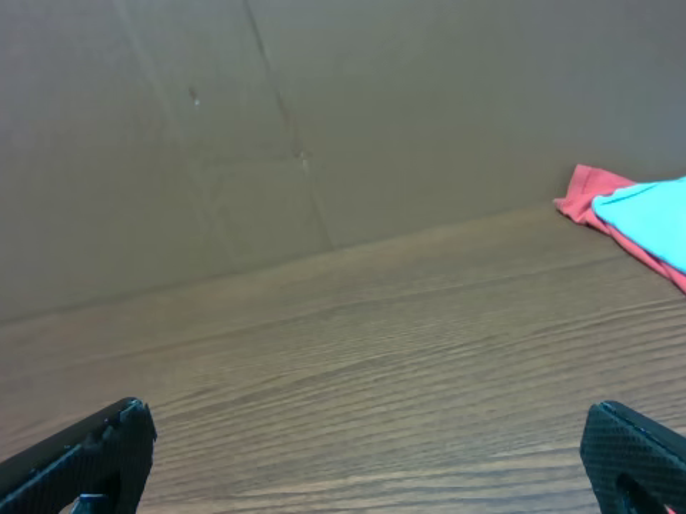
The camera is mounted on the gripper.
Looking at the spot at pixel (210, 291) and the spot at pixel (630, 489), what sits nearer the lens is the spot at pixel (630, 489).
The distance of the spot at pixel (25, 296) from the spot at pixel (358, 474) is about 668 mm.
The spot at pixel (503, 24) is at a depth of 510 mm.
The vector from the spot at pixel (210, 291) to the spot at pixel (630, 489) has a length of 609 mm.
In this photo, of the spot at pixel (25, 296) and the spot at pixel (599, 22), the more distant one is the spot at pixel (25, 296).
From the lens, the spot at pixel (358, 474) is about 308 mm away.
